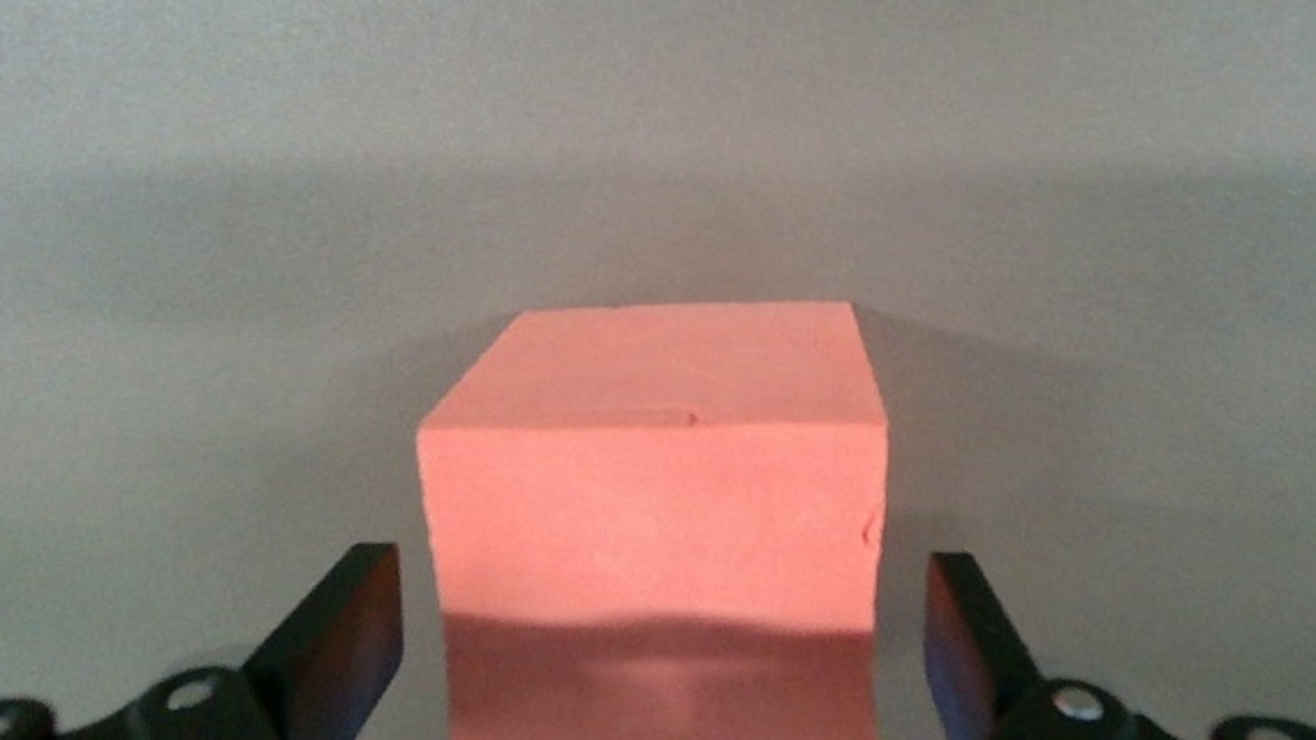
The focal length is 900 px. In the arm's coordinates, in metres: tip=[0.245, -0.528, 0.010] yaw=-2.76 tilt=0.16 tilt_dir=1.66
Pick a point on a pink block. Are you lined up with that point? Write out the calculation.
Pink block: pixel (655, 477)
Going straight down, the gripper lands at: (665, 596)
Offset right in the picture ≈ 0.005 m
Offset up in the picture ≈ 0.048 m
Picture right, in the arm's axes = (cos(yaw), sin(yaw)) = (cos(-2.76), sin(-2.76)) = (-0.928, -0.372)
Picture up, in the arm's axes = (-sin(yaw), cos(yaw)) = (0.372, -0.928)
Move = offset right × picture right + offset up × picture up = 0.005 × (-0.928, -0.372) + 0.048 × (0.372, -0.928) = (0.013, -0.046) m
New position = tip + move = (0.245, -0.528) + (0.013, -0.046) = (0.258, -0.574) m
Length of the move = √(0.013² + (-0.046)²) = 0.048 m
Lined up (within 0.02 m)? 0.048 ≥ 0.02, so no
